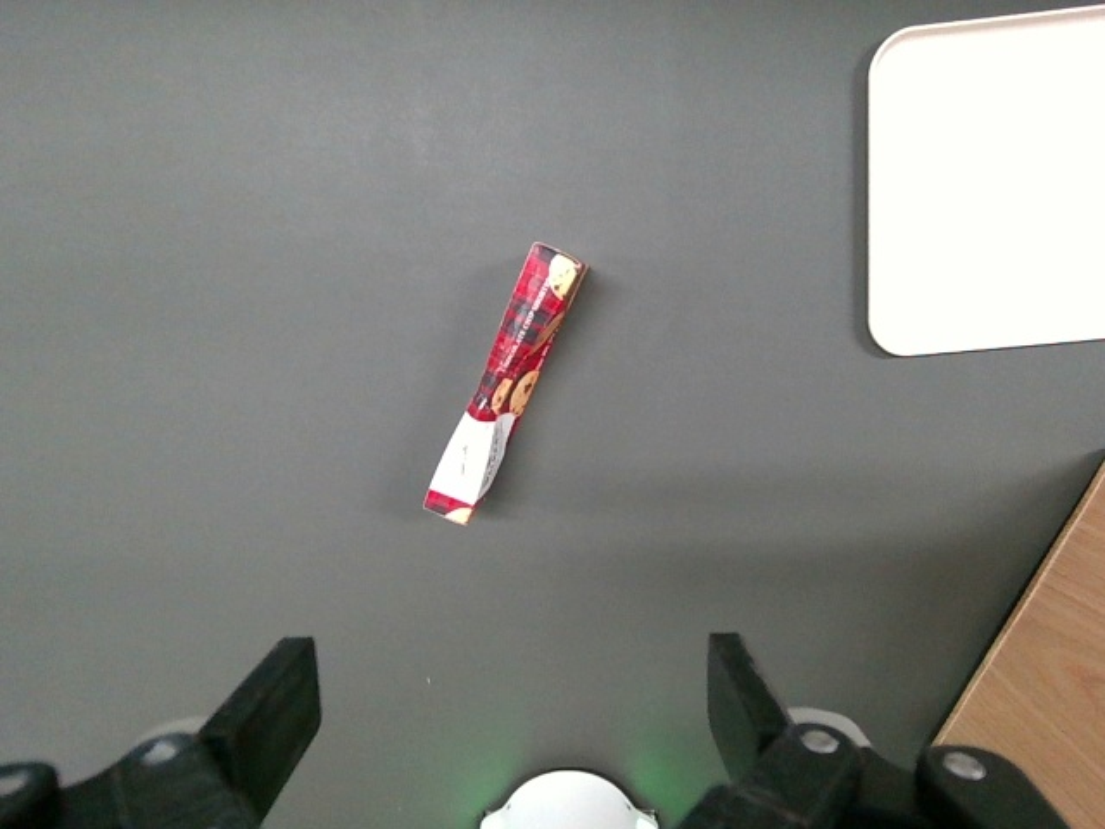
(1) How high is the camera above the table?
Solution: 60.2 centimeters
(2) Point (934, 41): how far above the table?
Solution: 0.0 centimeters
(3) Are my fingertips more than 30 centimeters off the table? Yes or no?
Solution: Yes
